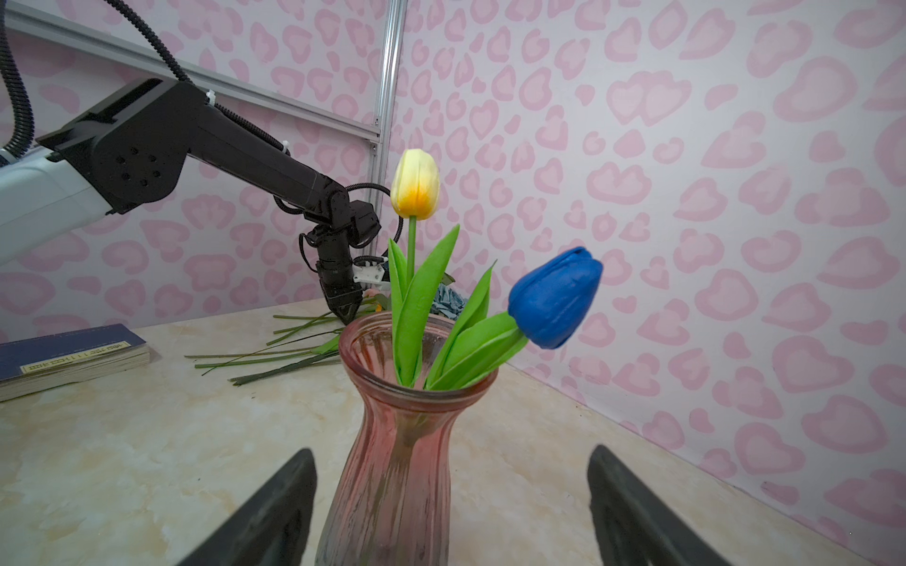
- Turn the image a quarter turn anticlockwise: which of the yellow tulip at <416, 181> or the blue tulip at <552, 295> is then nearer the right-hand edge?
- The blue tulip
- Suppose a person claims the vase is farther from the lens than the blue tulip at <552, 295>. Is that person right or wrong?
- Right
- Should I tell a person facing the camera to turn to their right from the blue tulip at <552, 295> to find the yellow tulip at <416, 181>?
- Yes
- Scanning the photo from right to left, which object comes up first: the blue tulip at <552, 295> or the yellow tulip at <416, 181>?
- The blue tulip
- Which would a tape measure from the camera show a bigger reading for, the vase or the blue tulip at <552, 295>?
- The vase
